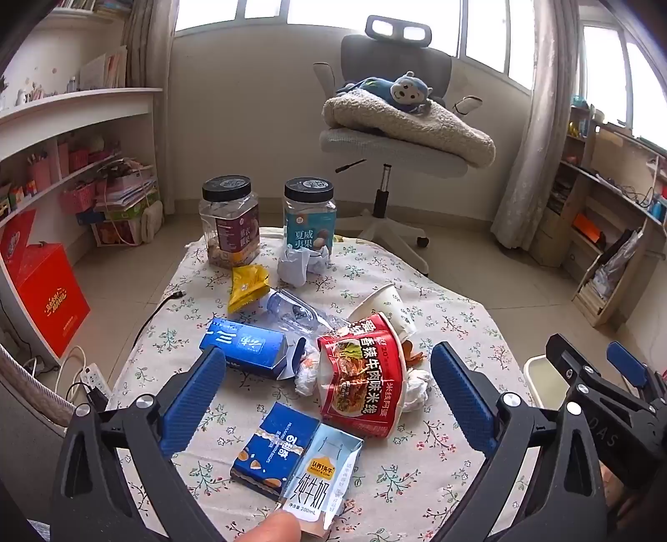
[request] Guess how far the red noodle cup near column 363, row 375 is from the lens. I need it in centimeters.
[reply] Approximately 25.1 centimeters.
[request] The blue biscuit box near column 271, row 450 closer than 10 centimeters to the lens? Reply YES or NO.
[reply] NO
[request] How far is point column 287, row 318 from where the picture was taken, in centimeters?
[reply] 35.2 centimeters or so.
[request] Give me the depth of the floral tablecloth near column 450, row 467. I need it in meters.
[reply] The depth is 0.215 meters.
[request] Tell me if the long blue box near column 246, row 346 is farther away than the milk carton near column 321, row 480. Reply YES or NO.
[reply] YES
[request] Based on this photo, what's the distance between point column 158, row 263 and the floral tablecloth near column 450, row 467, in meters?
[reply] Close to 1.146 meters.
